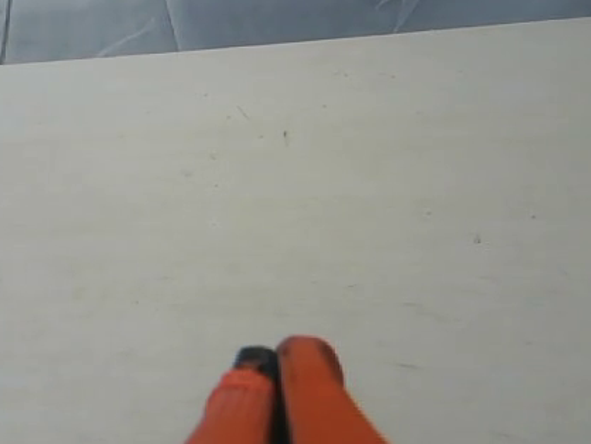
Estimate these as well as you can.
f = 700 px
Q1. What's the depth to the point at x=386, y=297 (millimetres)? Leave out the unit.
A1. 381

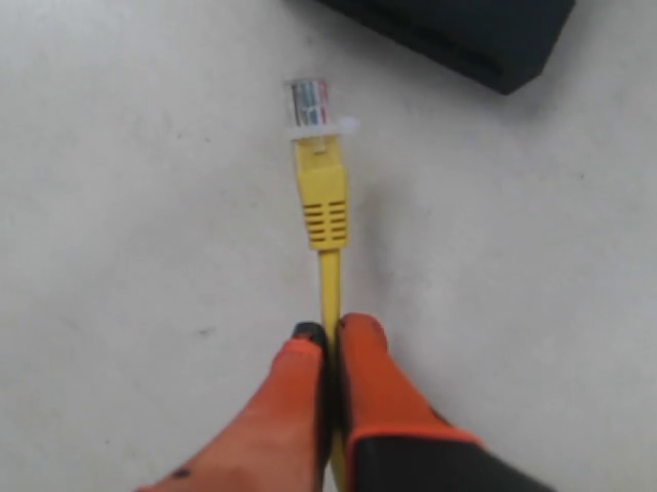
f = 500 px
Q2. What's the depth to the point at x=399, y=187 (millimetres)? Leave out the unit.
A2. 150

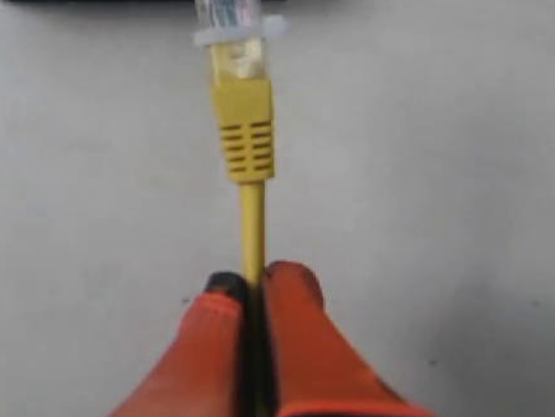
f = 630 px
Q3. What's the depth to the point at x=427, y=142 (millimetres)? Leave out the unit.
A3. 188

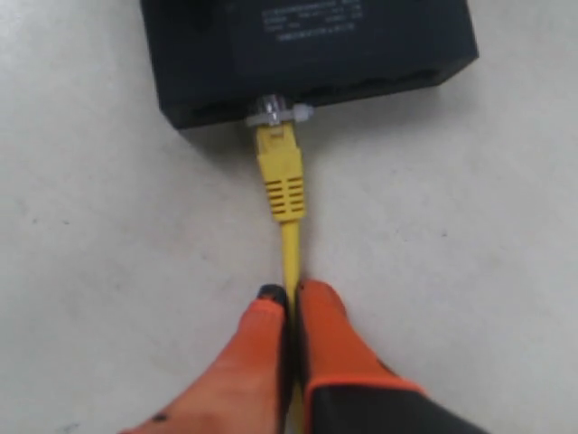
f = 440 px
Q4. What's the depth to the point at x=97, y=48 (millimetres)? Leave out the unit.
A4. 127

